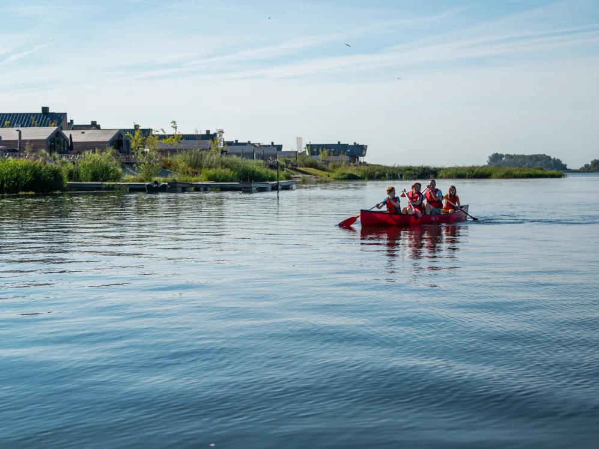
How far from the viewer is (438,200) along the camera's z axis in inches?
910

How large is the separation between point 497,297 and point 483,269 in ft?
10.3

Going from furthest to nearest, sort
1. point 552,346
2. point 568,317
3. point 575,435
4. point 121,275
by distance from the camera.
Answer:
point 121,275
point 568,317
point 552,346
point 575,435

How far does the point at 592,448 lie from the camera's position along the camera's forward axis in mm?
4617

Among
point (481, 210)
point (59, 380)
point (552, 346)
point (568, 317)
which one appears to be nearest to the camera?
point (59, 380)

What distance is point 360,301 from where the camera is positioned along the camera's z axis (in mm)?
9733

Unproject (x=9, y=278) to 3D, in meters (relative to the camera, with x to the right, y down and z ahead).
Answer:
(-4.96, 0.93, 11.59)

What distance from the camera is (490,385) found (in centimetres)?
588

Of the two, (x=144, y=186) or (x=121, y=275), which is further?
(x=144, y=186)

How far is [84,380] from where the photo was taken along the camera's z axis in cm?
600

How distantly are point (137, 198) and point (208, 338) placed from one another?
3286 centimetres

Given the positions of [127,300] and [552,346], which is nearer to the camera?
[552,346]

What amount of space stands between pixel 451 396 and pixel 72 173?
160 ft

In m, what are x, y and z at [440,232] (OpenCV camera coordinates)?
(4.31, 0.23, 21.01)

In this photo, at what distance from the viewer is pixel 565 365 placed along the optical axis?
6.45m

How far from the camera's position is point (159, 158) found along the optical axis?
200 feet

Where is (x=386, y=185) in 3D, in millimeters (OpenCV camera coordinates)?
(9061, -4123, 71649)

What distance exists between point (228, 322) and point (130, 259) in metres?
6.55

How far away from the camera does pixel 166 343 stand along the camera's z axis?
7.26 m

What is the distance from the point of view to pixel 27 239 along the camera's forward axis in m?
17.9

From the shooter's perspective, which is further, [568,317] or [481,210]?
[481,210]

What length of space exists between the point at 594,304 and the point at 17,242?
13.5 m

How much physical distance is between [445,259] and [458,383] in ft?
29.1
